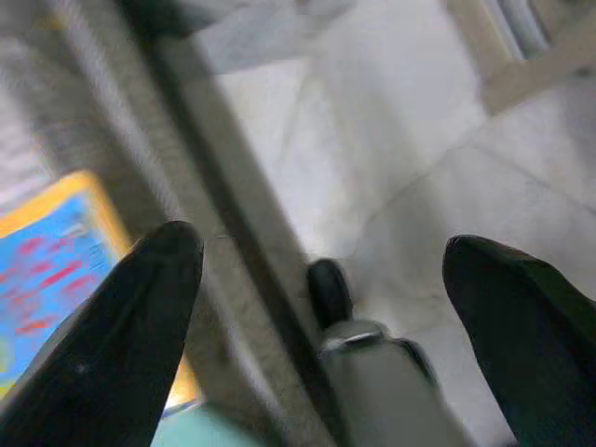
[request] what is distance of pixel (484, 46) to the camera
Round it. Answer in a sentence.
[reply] In this image, the depth of pixel (484, 46) is roughly 62 cm.
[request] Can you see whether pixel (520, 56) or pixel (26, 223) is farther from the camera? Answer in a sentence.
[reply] Comparing how far pixel (520, 56) and pixel (26, 223) are from the camera, the farther is pixel (520, 56).
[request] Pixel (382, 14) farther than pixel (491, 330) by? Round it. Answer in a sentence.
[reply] Pixel (382, 14) sits deeper in the scene than pixel (491, 330), by 57 cm.
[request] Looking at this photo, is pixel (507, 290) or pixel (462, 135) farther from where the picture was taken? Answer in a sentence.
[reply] Of pixel (507, 290) and pixel (462, 135), the more remote from the camera is pixel (462, 135).
